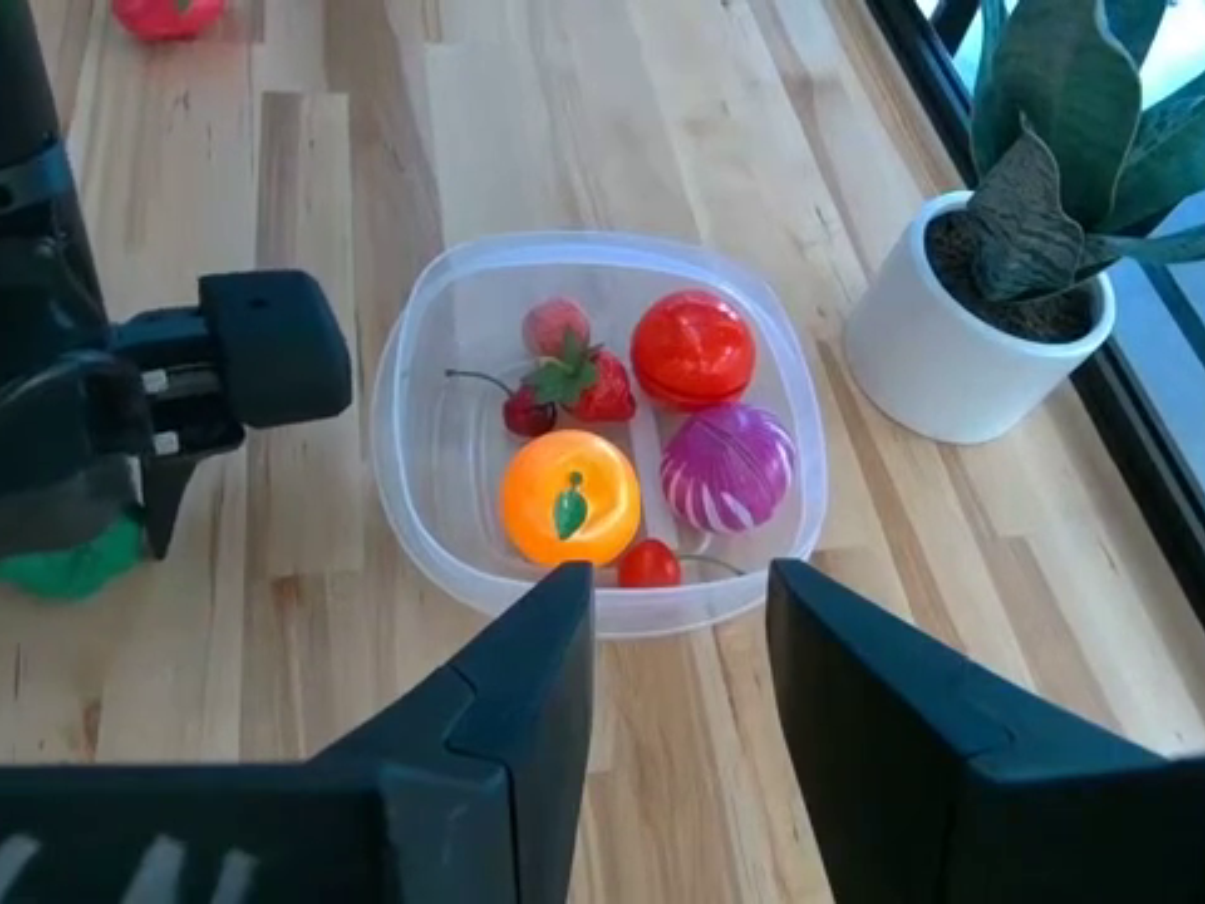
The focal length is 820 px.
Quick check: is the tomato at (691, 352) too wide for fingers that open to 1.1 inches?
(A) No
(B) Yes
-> B
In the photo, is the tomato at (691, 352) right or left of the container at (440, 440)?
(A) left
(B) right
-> B
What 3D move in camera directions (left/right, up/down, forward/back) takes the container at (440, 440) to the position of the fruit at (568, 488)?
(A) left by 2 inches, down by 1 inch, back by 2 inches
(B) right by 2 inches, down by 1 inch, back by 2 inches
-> B
